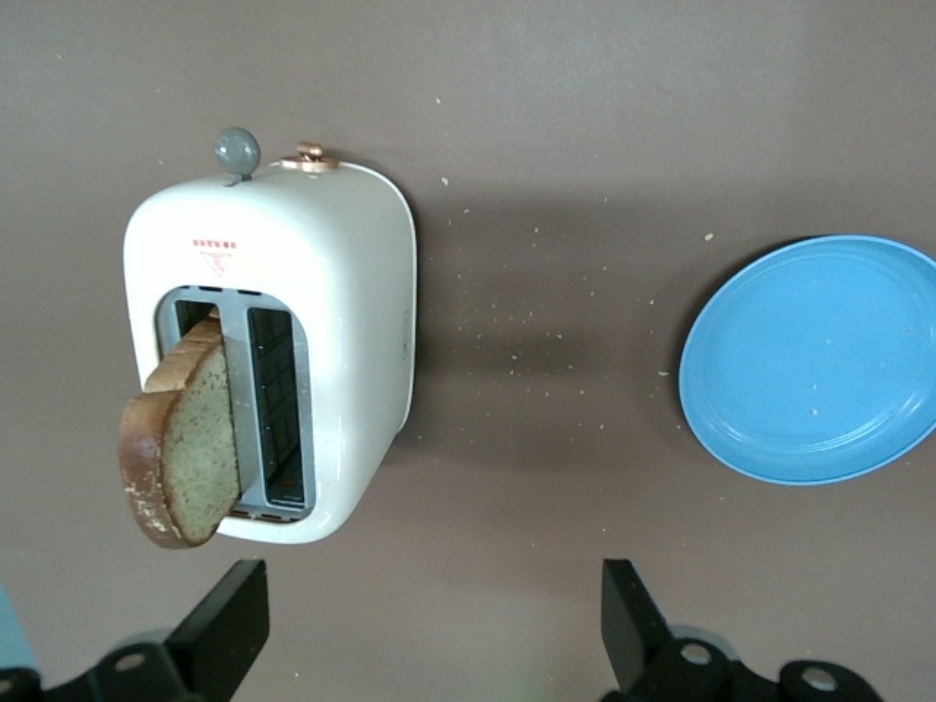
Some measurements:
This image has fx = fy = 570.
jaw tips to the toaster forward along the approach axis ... 5.0in.
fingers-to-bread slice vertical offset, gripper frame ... Up 0.7in.
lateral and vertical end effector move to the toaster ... Left 3.0in, up 4.2in.
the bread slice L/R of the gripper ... Left.
